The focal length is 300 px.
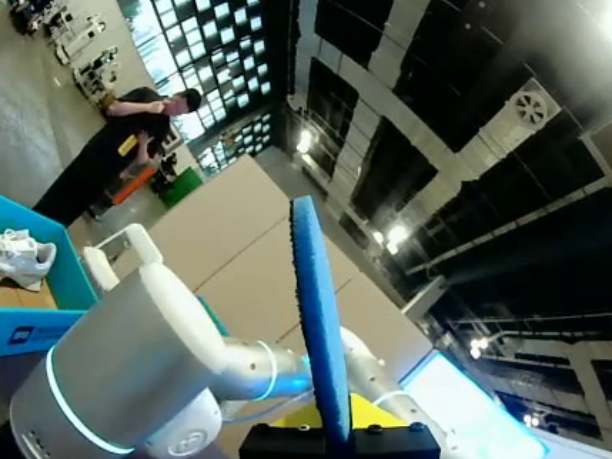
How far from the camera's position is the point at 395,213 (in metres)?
7.11

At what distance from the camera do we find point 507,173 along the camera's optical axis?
13.052 feet

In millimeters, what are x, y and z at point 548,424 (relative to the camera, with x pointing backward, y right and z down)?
(-4822, 6468, 5009)

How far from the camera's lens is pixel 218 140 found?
8.03m

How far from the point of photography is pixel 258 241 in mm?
2382

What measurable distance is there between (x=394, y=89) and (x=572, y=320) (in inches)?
215.36

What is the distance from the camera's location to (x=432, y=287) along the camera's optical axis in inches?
270.92

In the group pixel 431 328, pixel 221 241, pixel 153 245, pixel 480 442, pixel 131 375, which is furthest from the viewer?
pixel 431 328

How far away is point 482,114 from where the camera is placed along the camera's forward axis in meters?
3.73

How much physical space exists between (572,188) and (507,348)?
4770 mm

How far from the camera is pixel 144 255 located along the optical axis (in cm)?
196.7

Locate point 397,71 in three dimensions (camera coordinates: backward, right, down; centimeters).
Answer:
(-454.5, 144.9, -278.5)

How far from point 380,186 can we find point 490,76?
403.4 centimetres

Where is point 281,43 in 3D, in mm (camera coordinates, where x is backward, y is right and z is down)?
(-6497, -738, -4674)

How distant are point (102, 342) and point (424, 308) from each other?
300.58 inches

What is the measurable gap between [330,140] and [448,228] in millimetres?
3702

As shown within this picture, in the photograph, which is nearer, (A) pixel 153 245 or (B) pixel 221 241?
(A) pixel 153 245

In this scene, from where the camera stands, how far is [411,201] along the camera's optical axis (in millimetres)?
6360

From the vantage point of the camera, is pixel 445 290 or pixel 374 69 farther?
pixel 445 290

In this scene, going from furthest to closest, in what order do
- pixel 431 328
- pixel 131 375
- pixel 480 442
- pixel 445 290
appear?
pixel 431 328, pixel 445 290, pixel 480 442, pixel 131 375

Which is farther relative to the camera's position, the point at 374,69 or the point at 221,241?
the point at 374,69

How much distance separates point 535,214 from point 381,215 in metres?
4.21

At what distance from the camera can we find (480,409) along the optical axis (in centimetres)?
130.4
